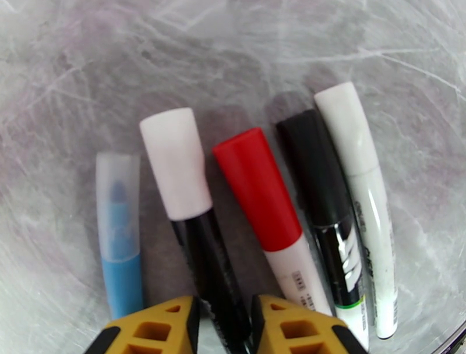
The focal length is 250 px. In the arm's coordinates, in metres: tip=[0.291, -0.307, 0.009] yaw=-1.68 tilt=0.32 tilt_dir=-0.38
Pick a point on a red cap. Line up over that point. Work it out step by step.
Red cap: at (244, 158)
Spot straight below the gripper: (233, 302)
Error right in the picture ~ 0.001 m
Error up in the picture ~ 0.058 m
Picture right, in the arm's axes = (cos(yaw), sin(yaw)) = (cos(-1.68), sin(-1.68)) = (-0.109, -0.994)
Picture up, in the arm's axes = (-sin(yaw), cos(yaw)) = (0.994, -0.109)
Move = error right * picture right + error up * picture up = 0.001 * (-0.109, -0.994) + 0.058 * (0.994, -0.109) = (0.058, -0.007) m
Goal = tip + move = (0.291, -0.307) + (0.058, -0.007) = (0.349, -0.314) m
Length of the move = sqrt(0.058**2 + (-0.007)**2) = 0.058 m
Lined up before moving (within 0.02 m)? 0.058 >= 0.02, so no
